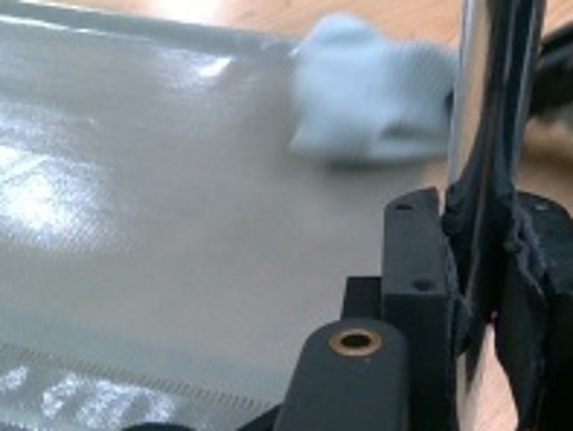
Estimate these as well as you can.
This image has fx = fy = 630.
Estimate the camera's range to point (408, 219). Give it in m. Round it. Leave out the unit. 0.10
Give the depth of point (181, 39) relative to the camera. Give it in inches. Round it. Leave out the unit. 16
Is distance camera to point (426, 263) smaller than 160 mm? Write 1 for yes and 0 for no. 1
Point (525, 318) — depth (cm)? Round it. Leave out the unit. 8
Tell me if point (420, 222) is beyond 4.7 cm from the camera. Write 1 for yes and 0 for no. 1
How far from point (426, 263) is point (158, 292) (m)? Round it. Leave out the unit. 0.16
